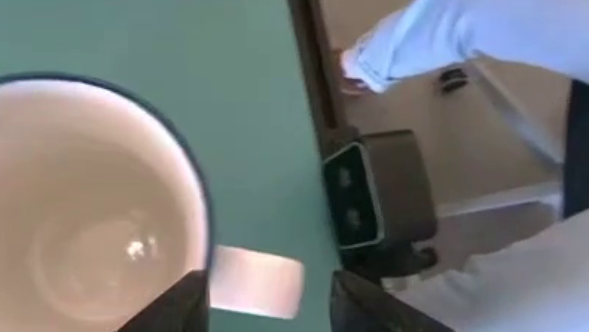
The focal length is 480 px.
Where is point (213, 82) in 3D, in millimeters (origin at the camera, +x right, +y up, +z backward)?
(-40, 40, -236)

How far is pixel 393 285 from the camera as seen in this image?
21.9 cm

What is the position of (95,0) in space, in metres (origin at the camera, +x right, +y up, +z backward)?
(-0.097, 0.081, -0.230)

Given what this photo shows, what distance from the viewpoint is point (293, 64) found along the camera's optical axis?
0.816ft

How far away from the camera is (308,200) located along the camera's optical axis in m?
0.23

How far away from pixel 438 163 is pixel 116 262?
108.3 centimetres

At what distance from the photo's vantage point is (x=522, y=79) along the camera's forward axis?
129.6 centimetres

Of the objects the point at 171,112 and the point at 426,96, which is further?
the point at 426,96

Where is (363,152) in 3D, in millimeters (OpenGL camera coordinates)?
(26, 5, -196)

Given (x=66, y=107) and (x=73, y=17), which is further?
(x=73, y=17)

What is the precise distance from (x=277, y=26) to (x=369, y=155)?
0.10m

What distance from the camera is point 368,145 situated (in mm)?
195

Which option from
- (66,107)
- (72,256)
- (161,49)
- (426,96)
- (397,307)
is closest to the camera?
(397,307)

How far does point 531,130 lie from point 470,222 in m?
0.29

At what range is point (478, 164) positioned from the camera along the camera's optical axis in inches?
48.24

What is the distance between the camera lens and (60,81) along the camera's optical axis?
0.12m

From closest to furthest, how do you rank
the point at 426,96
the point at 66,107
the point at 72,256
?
1. the point at 66,107
2. the point at 72,256
3. the point at 426,96

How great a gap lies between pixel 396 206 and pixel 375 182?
0.039ft

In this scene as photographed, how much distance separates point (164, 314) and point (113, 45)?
184 mm

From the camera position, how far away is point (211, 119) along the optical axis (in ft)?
0.76

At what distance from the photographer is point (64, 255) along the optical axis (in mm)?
194

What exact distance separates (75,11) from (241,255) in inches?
6.53

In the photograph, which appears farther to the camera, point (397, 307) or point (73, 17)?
point (73, 17)
